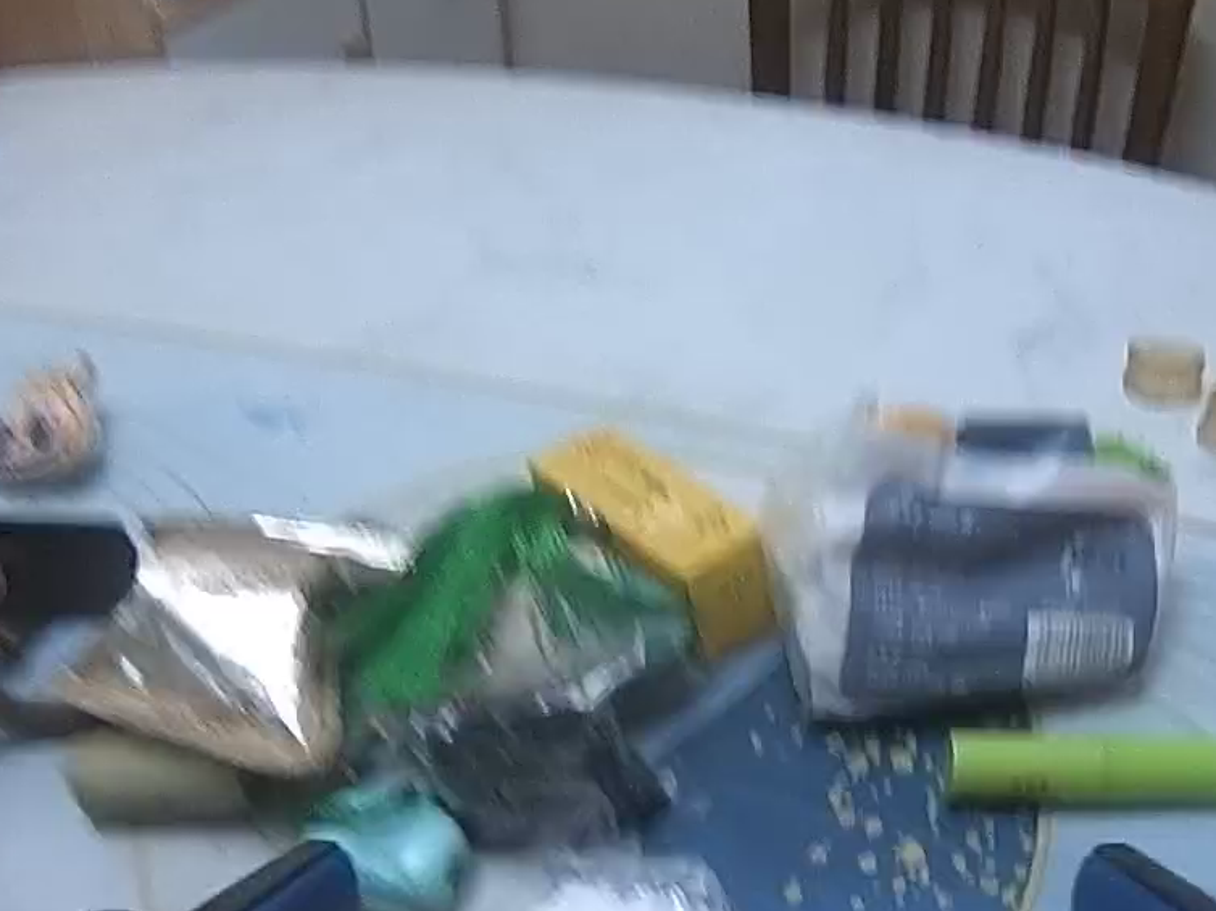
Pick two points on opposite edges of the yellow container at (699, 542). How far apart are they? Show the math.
Real size ≈ 8.4 cm
Edge pixels: (580, 435), (770, 629)
Size in the image = sqrt((770 - 580)^2 + (629 - 435)^2) = 272 px
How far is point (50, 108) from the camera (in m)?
0.719
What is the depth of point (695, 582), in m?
0.323
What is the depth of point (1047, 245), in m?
0.528
